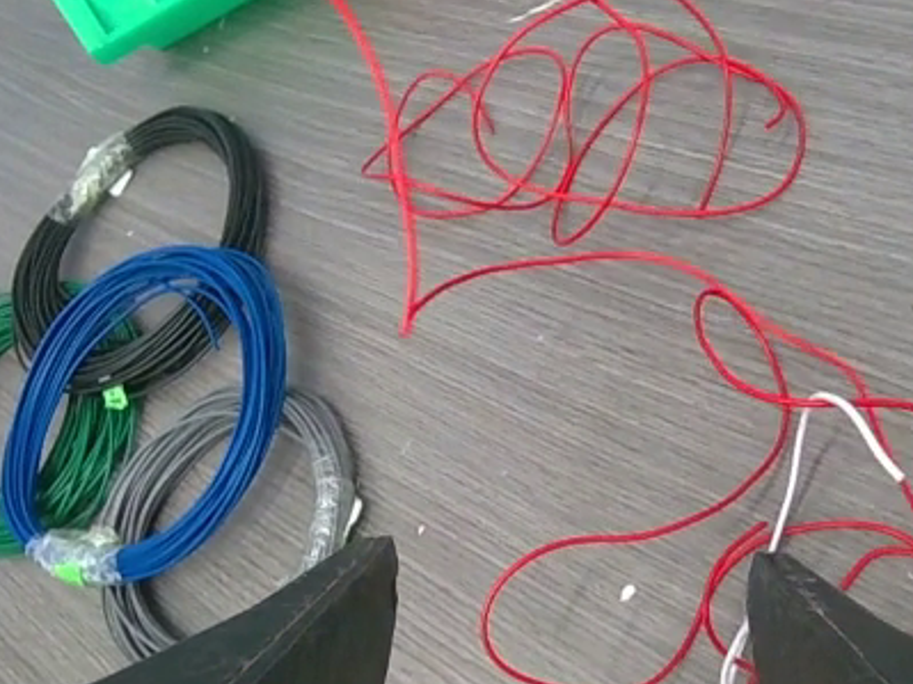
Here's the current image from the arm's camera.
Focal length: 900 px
Q1. Ranking the objects by how close they appear to the image's bottom edge, closest first, does the blue coil at (227, 277) rank above the grey coil at (147, 483)?
A1. No

Q2. From the camera's perspective, if the gripper moves sideways to knock the blue coil at (227, 277) aside, is the gripper side farthest from the blue coil at (227, 277) its left or right?
A2. Right

Q3. If the grey coil at (147, 483) slid a bit leftward in the camera's view, would the room between it and the gripper become smaller or larger?
A3. Larger

